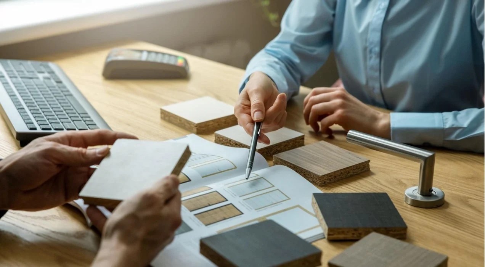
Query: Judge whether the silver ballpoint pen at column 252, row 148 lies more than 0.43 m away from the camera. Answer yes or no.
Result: yes
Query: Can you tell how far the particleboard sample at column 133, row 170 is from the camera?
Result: 92.6 cm
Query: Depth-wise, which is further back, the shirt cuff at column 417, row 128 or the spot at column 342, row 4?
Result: the spot at column 342, row 4
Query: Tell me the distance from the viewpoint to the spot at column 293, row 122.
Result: 128.5 cm
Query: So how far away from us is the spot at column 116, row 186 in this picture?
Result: 89.8 cm
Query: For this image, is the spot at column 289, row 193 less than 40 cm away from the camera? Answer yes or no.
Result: no
